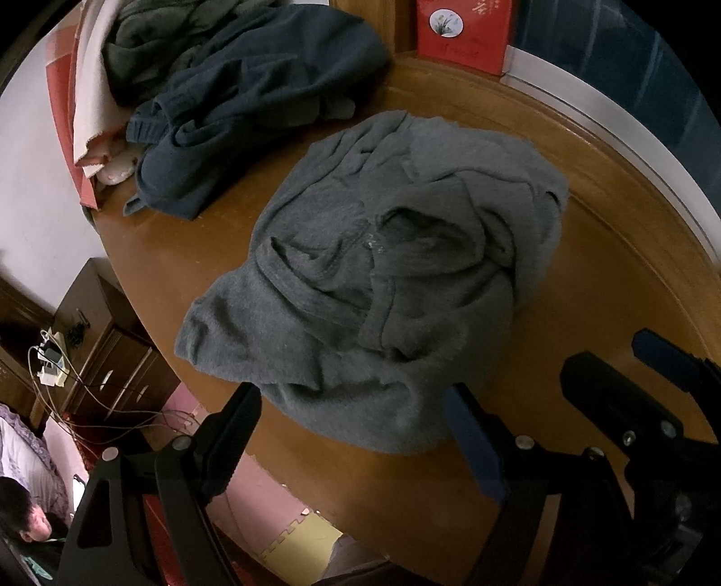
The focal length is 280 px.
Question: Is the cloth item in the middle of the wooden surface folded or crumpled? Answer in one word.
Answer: crumpled

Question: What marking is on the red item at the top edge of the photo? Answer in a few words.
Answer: white circle with a plant-like design

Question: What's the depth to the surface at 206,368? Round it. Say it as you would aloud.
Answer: Seven inches.

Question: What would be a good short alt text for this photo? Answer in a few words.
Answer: Grey garment on a wooden surface

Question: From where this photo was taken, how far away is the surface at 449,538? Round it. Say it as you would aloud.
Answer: Five inches.

